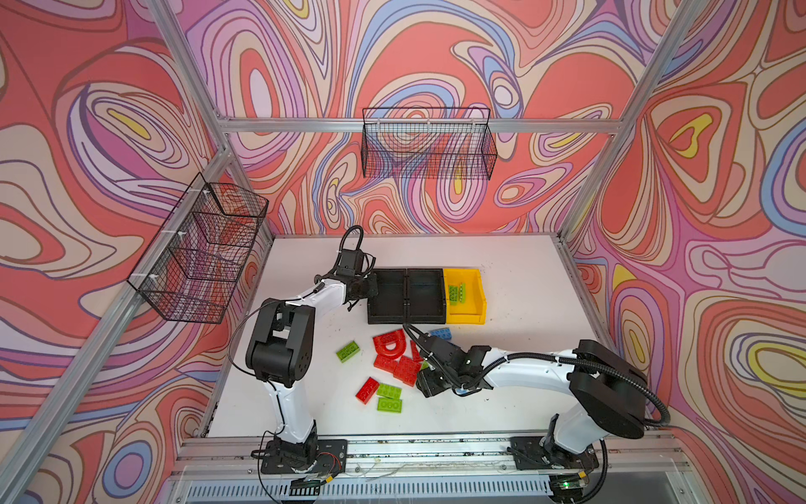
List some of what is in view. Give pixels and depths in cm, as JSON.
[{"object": "red lego", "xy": [370, 385], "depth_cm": 84.0}]
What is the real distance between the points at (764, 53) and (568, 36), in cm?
38.2
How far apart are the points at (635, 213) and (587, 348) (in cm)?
62.2
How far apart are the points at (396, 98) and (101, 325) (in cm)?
86.5
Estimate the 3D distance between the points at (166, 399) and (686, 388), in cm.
123.1
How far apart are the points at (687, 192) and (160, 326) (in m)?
1.27
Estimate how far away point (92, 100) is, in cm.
55.6
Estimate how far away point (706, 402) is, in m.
0.69
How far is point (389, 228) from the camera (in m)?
1.27
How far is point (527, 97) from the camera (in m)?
0.90
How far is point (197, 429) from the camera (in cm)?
82.2
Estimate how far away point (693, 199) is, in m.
0.71
